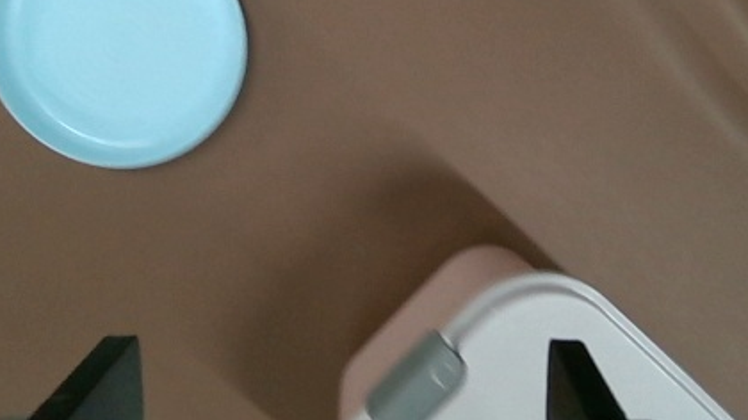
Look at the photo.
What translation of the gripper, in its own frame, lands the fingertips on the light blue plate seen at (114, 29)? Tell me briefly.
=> About 192 mm left, 96 mm up and 356 mm forward.
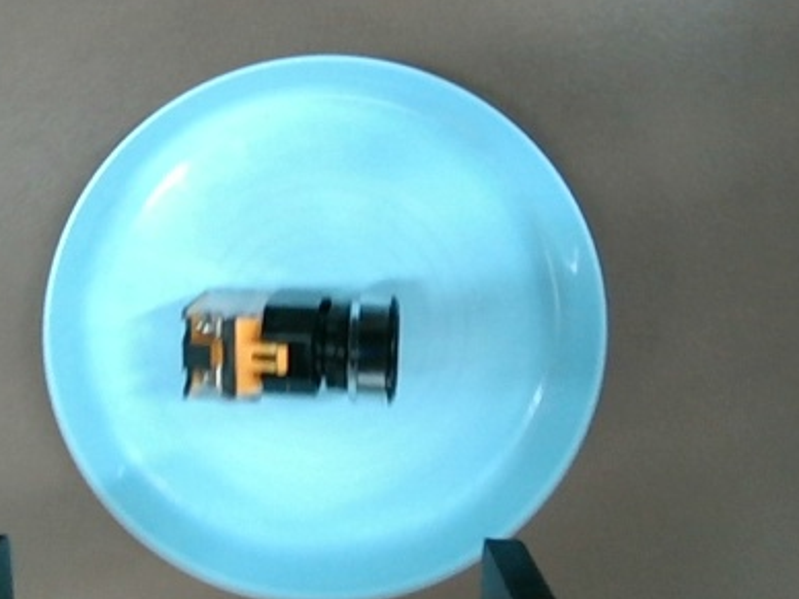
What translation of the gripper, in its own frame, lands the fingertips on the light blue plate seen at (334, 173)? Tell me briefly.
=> About 23 mm right, 88 mm up and 109 mm forward.
